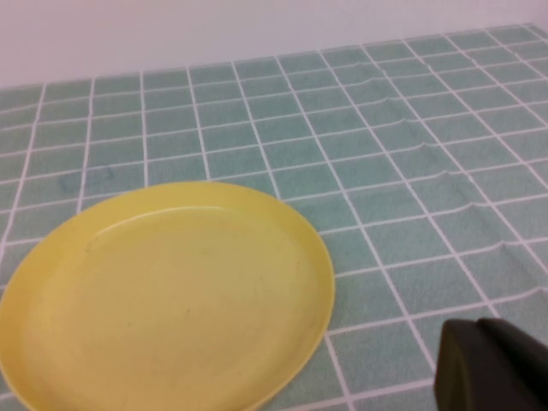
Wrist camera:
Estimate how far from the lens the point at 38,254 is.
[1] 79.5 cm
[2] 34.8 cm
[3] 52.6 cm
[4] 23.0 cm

[2] 34.8 cm

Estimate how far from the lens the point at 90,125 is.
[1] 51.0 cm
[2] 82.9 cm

[1] 51.0 cm

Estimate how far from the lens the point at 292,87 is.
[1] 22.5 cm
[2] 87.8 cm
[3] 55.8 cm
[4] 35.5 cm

[3] 55.8 cm

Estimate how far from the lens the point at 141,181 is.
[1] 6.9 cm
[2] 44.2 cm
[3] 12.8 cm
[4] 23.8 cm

[2] 44.2 cm

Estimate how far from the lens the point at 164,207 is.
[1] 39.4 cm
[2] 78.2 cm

[1] 39.4 cm

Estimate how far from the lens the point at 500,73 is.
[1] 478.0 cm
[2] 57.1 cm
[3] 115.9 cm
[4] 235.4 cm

[2] 57.1 cm

